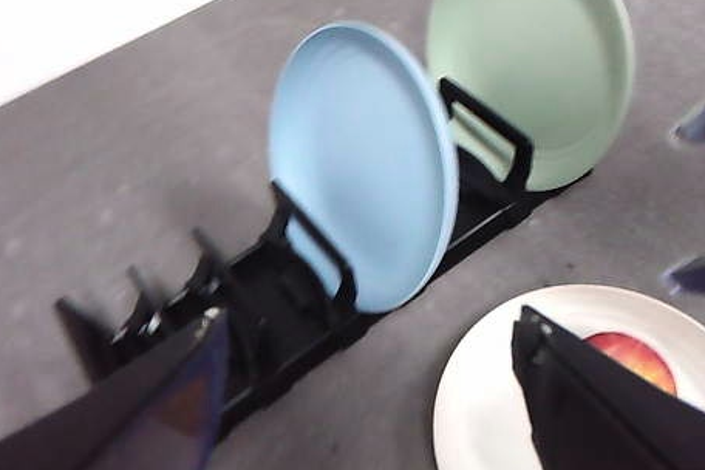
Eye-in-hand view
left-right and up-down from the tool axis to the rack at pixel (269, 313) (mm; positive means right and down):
(-78, 203)
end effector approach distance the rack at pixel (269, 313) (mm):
351
